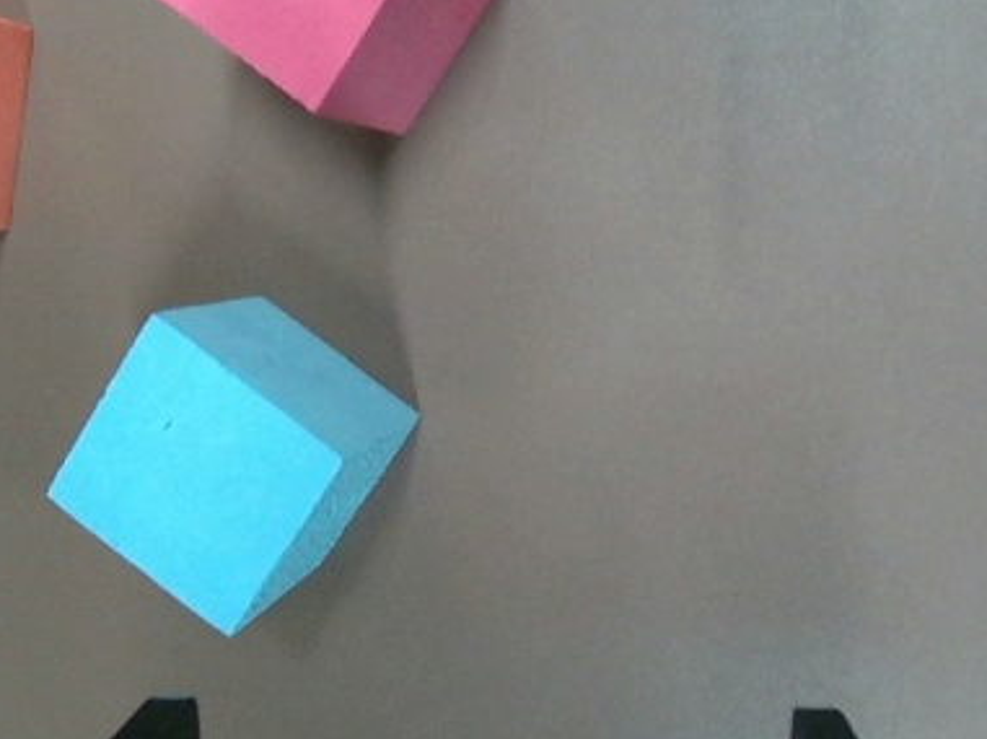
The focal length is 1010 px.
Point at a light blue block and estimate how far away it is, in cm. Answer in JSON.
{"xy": [231, 447], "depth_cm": 24.7}
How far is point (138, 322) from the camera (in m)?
0.311
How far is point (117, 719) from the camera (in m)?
0.333
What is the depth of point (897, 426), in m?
0.274
